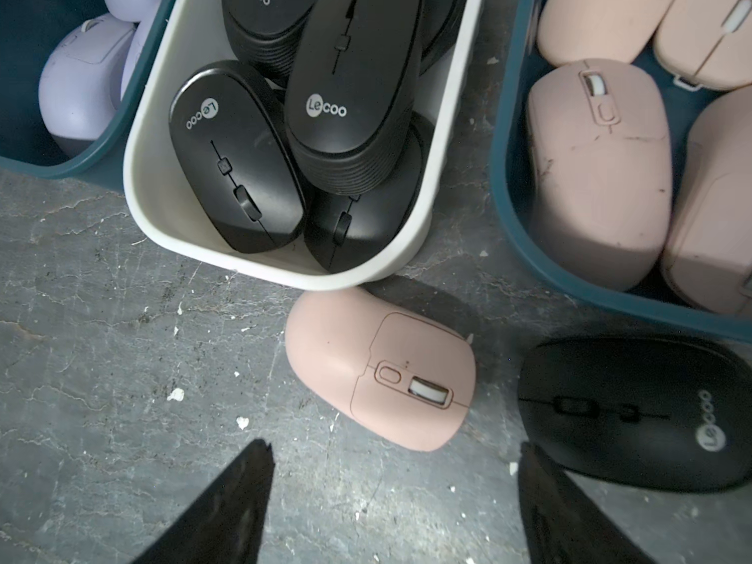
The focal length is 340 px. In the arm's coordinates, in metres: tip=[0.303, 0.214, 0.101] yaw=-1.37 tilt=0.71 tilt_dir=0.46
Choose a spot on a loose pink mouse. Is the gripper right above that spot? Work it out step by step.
Loose pink mouse: pixel (377, 369)
Going straight down, the gripper lands at: (429, 412)
Offset right in the image ~ -0.023 m
Offset up in the image ~ 0.019 m
Image right, in the arm's axes = (cos(yaw), sin(yaw)) = (cos(-1.37), sin(-1.37)) = (0.199, -0.980)
Image up, in the arm's axes = (-sin(yaw), cos(yaw)) = (0.980, 0.199)
Move = offset right * image right + offset up * image up = -0.023 * (0.199, -0.980) + 0.019 * (0.980, 0.199) = (0.014, 0.026) m
Goal = tip + move = (0.303, 0.214) + (0.014, 0.026) = (0.317, 0.240) m
Length of the move = sqrt(0.014**2 + 0.026**2) = 0.030 m
Lined up (within 0.02 m)? 0.030 >= 0.02, so no
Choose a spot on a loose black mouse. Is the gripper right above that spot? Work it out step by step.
Loose black mouse: pixel (646, 411)
Going straight down, the gripper lands at: (429, 412)
Offset right in the image ~ 0.089 m
Offset up in the image ~ 0.005 m
Image right, in the arm's axes = (cos(yaw), sin(yaw)) = (cos(-1.37), sin(-1.37)) = (0.199, -0.980)
Image up, in the arm's axes = (-sin(yaw), cos(yaw)) = (0.980, 0.199)
Move = offset right * image right + offset up * image up = 0.089 * (0.199, -0.980) + 0.005 * (0.980, 0.199) = (0.023, -0.086) m
Goal = tip + move = (0.303, 0.214) + (0.023, -0.086) = (0.326, 0.128) m
Length of the move = sqrt(0.023**2 + (-0.086)**2) = 0.089 m
Lined up (within 0.02 m)? 0.089 >= 0.02, so no
